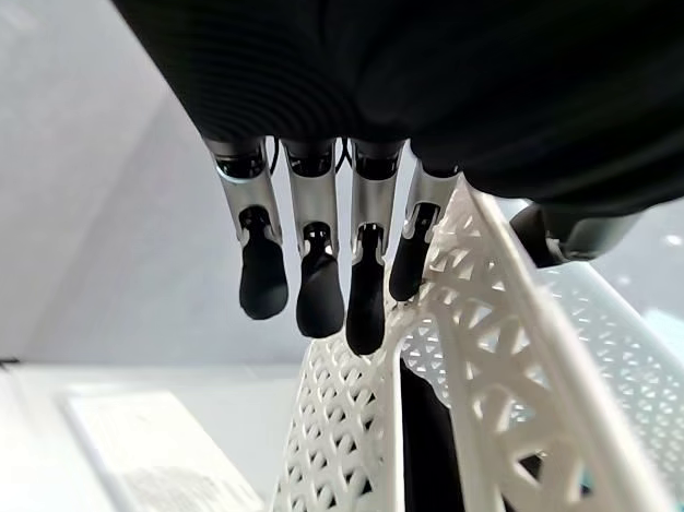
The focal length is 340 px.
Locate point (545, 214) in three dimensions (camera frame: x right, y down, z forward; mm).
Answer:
(51, -10, 85)

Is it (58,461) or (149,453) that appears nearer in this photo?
(58,461)

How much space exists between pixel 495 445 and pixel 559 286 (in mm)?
147

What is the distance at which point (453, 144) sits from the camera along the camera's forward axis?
6.4cm

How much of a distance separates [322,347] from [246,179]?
0.272 ft

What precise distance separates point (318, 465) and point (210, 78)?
0.113 meters

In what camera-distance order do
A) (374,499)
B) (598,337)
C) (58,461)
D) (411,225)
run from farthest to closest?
(58,461) > (598,337) > (411,225) > (374,499)

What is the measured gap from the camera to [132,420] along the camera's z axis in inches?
11.71

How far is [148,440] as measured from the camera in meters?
0.284

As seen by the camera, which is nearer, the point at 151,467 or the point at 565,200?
the point at 565,200

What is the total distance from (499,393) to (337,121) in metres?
0.070

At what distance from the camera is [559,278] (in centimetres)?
18.3

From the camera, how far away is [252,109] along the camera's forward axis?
2.79 inches

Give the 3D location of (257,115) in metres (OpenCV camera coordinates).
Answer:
(-0.018, -0.029, 0.072)

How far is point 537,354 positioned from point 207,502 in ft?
0.942

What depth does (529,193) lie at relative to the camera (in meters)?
0.068

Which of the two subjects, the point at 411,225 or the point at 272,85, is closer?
the point at 272,85

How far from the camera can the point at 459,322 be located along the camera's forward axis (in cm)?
9.5

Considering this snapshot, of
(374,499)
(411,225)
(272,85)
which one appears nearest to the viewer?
(272,85)

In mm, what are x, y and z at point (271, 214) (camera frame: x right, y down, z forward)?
(-24, -14, 115)

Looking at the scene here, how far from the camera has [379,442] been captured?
3.73 inches

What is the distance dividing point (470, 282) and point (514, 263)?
0.018m

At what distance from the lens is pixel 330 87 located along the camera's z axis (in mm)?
65
